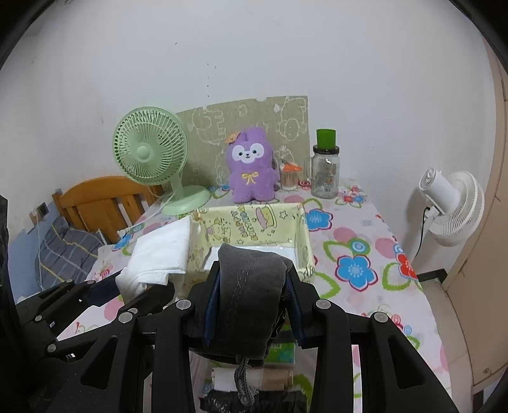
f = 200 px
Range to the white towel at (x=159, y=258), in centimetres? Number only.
12.3
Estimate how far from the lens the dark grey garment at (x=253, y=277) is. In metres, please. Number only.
0.095
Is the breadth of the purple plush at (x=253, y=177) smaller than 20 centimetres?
Yes
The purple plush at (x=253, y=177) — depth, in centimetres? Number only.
51.6
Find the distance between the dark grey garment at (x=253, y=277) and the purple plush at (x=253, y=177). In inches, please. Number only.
17.5
